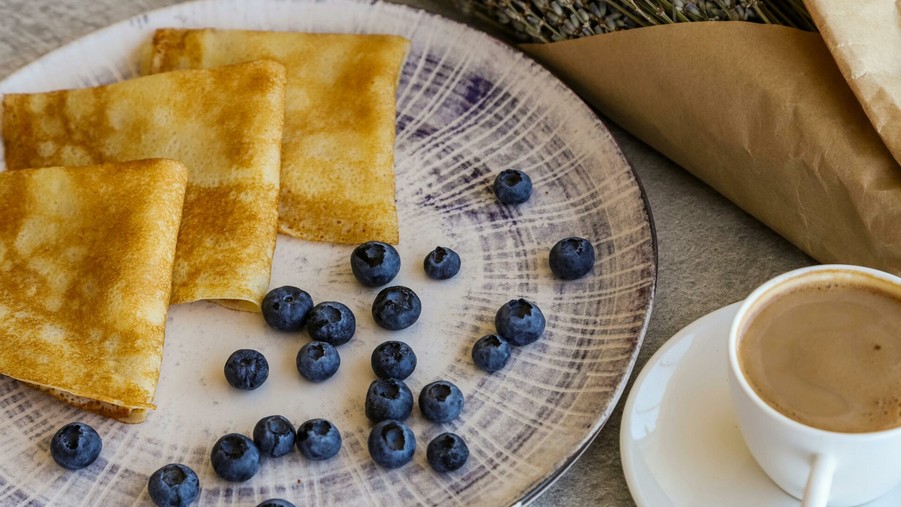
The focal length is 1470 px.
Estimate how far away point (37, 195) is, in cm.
56.9
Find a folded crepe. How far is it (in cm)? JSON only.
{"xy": [47, 272], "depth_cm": 55.2}
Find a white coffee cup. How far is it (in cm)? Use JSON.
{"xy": [833, 451], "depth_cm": 42.6}
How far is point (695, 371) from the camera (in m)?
0.498
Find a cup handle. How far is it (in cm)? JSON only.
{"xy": [816, 496], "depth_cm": 42.6}
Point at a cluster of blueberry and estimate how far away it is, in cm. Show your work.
Pixel: (327, 360)
Opposite edges: (61, 464), (588, 245)
Span in the image = √((588 - 61)² + (464 - 245)²) = 571 px
Actual span ≈ 19.8 cm
Distance from the camera = focal length × actual span / span in the image = 1470 × 19.8 / 571 = 51.0 cm
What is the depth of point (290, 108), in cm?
60.6
